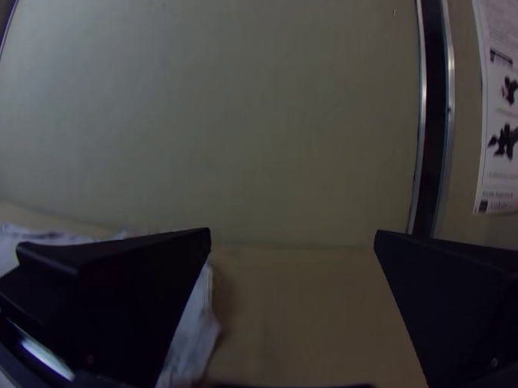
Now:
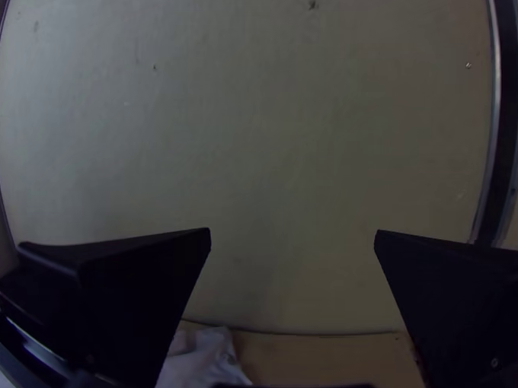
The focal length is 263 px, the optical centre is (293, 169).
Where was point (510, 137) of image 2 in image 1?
[438, 68]
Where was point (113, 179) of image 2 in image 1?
[109, 97]
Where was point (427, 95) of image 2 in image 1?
[362, 33]
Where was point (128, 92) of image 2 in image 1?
[138, 28]
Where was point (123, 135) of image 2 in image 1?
[127, 60]
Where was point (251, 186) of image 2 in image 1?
[226, 91]
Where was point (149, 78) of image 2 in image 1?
[157, 19]
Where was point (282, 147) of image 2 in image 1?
[252, 63]
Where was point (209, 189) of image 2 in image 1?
[192, 96]
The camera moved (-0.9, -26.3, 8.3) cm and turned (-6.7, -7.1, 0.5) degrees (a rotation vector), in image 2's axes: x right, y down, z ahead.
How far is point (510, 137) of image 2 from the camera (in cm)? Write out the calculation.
Match in image 1: (438, 68)
Lens distortion: too large to triangulate
Depth ≈ 40.4 cm
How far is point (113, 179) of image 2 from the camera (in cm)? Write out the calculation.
Match in image 1: (109, 97)
Lens distortion: too large to triangulate
Depth ≈ 46.6 cm
